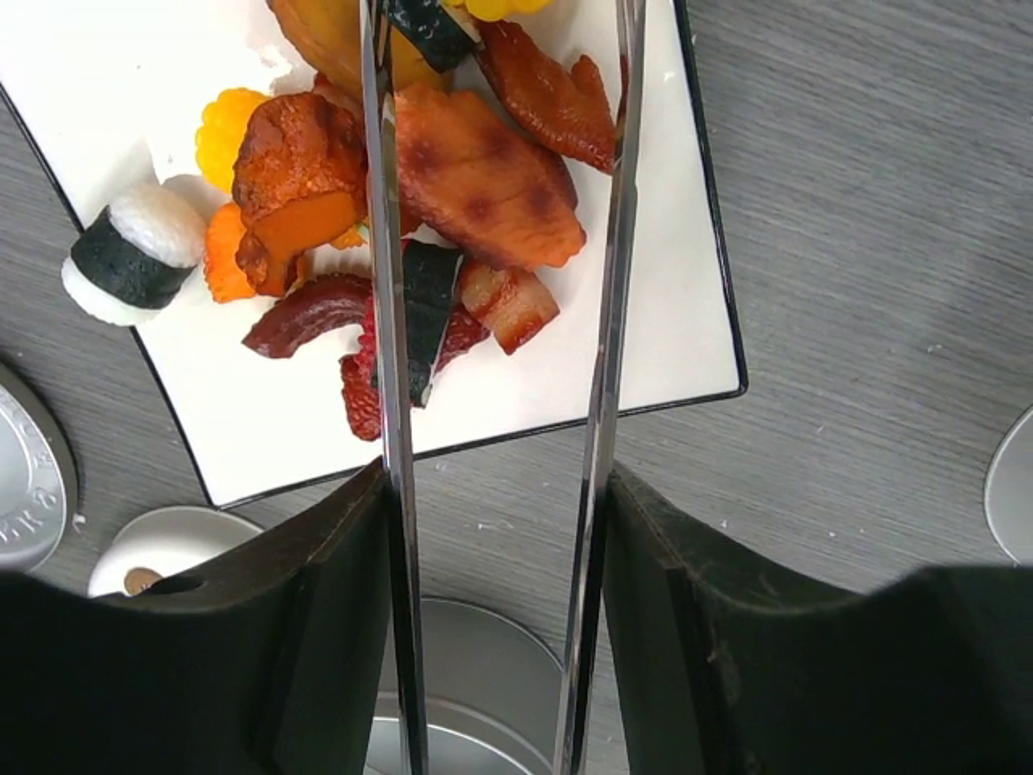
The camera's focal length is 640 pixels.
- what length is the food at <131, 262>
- Roughly 48 mm at its longest.
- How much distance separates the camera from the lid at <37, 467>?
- Roughly 287 mm from the viewpoint.
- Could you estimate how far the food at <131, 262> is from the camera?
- Around 199 mm.
